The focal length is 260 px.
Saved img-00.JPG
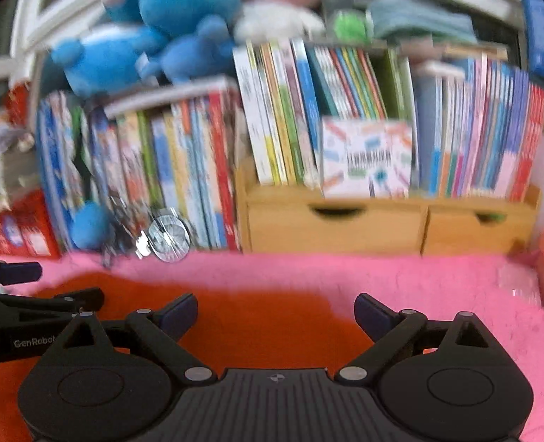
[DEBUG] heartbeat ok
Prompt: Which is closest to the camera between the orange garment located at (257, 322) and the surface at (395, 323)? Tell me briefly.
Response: Looks like the surface at (395, 323).

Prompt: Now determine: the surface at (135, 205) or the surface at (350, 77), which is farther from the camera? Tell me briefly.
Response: Probably the surface at (135, 205).

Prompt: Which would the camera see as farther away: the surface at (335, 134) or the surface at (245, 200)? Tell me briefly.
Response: The farther one is the surface at (245, 200).

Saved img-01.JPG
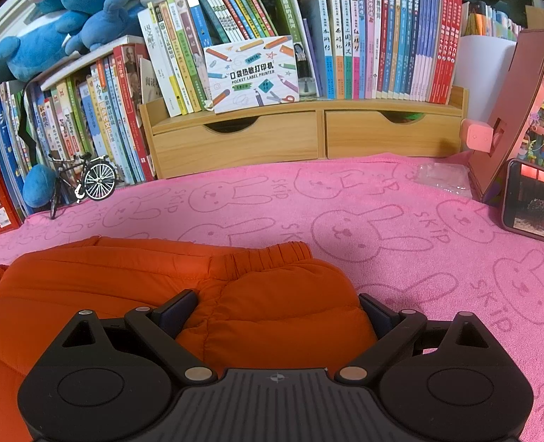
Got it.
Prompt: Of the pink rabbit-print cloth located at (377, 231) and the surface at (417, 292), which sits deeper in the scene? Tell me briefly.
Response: The pink rabbit-print cloth located at (377, 231), it's more distant.

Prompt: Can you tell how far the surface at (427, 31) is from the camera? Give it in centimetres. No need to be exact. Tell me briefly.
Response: Approximately 28 cm.

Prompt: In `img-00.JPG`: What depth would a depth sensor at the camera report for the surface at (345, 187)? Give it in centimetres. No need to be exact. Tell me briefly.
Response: Maybe 30 cm.

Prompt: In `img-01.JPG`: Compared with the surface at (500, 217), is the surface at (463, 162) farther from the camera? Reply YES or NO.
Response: YES

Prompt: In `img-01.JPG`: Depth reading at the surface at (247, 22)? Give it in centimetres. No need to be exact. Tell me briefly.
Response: Maybe 31 cm.

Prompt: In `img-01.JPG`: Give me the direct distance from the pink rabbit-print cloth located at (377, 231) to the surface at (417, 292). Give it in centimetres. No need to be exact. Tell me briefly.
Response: 7 cm

